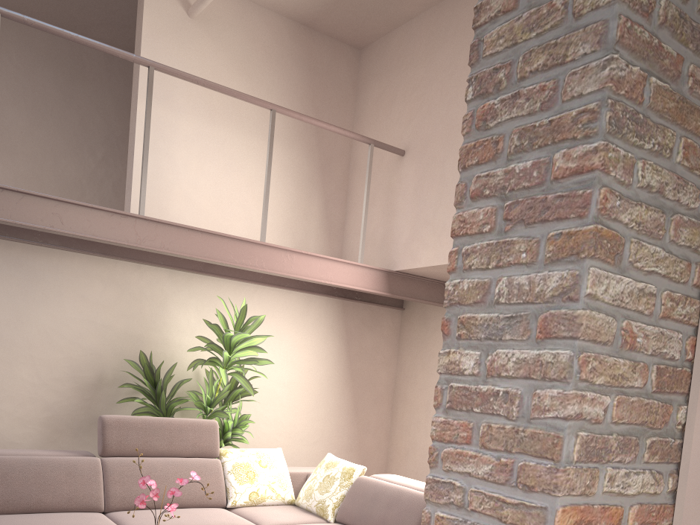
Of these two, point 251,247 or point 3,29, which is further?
point 3,29

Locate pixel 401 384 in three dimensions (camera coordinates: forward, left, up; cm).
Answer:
(643, -50, -115)

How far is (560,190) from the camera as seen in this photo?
1405mm

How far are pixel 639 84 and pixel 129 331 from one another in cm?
444

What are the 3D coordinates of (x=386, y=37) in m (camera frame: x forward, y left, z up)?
(6.40, -0.31, 1.85)

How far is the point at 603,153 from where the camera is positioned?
1.34 m

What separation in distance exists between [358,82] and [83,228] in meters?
3.17

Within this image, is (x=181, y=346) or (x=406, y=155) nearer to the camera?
(x=181, y=346)

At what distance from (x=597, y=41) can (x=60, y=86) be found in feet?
21.1

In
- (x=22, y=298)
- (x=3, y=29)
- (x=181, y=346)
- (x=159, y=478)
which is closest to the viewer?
(x=159, y=478)

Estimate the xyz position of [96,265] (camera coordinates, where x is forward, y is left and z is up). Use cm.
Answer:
(509, 184, -3)

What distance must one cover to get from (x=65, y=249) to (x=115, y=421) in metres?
1.43

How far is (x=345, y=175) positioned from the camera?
6522 mm

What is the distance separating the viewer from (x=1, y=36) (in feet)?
21.9

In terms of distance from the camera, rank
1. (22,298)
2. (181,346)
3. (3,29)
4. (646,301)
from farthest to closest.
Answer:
(3,29), (181,346), (22,298), (646,301)

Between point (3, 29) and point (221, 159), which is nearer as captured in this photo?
point (221, 159)

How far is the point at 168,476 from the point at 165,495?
0.43ft

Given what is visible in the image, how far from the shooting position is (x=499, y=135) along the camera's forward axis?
5.18 feet

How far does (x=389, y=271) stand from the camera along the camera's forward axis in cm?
567

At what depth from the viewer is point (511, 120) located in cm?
157

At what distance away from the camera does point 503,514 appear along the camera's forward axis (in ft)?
4.37

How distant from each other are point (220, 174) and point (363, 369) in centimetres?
210

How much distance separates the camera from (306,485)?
14.7 feet
